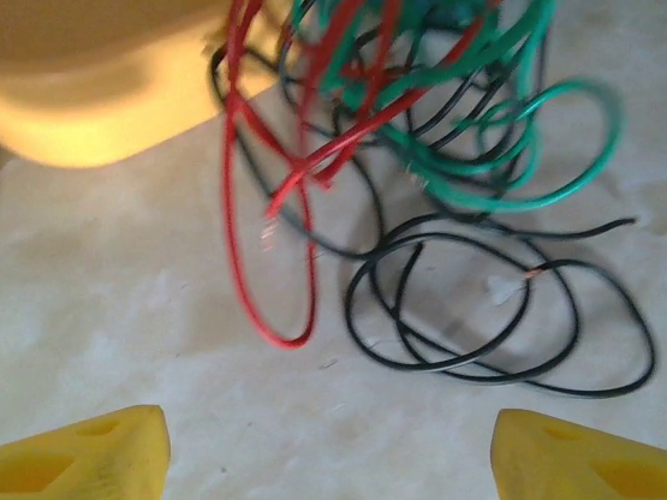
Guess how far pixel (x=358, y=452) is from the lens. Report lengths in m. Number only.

0.161

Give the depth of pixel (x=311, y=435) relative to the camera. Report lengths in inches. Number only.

6.3

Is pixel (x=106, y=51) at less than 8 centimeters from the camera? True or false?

false

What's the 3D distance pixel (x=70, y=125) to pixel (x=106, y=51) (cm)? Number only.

3.4

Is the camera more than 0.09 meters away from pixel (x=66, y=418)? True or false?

true

